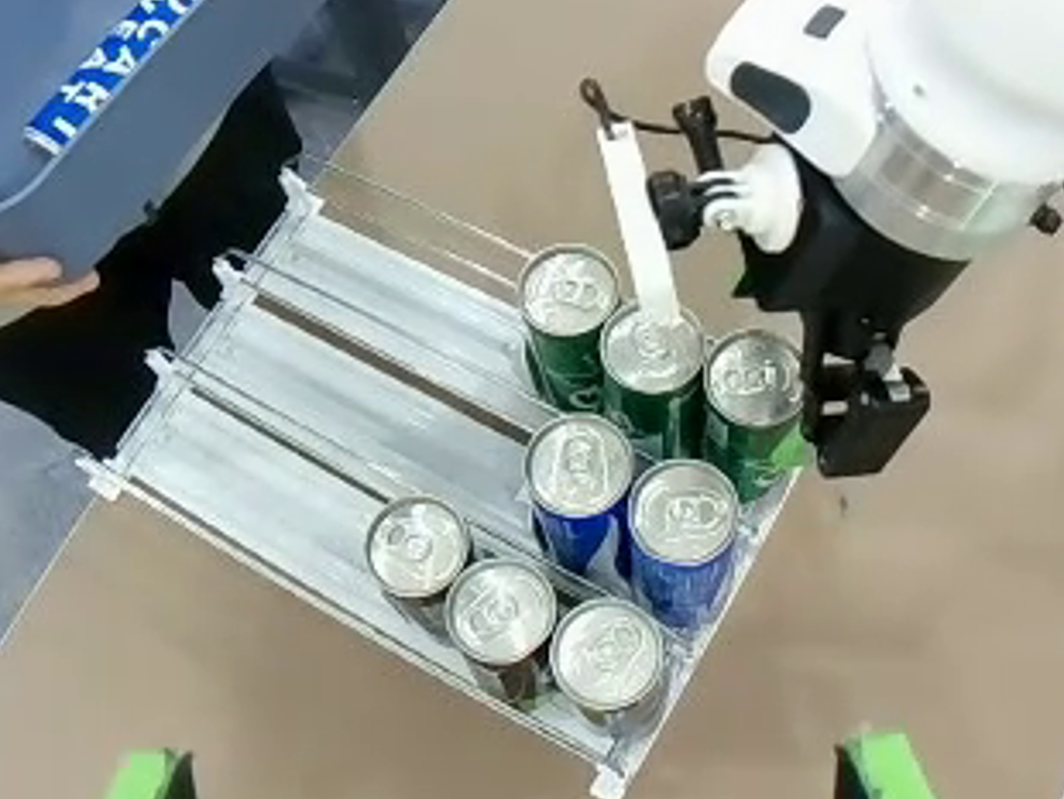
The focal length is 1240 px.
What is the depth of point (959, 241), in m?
0.408
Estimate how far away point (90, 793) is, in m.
0.677
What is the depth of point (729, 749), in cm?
65.0
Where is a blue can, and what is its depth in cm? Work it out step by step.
Pixel: (688, 505)
Edge pixels: (633, 545), (732, 545)
Span in the image = 732 - 633 = 99 px
Actual span ≈ 4.5 cm
Depth = focal length * actual span / span in the image = 1240 * 4.5 / 99 = 56.4 cm
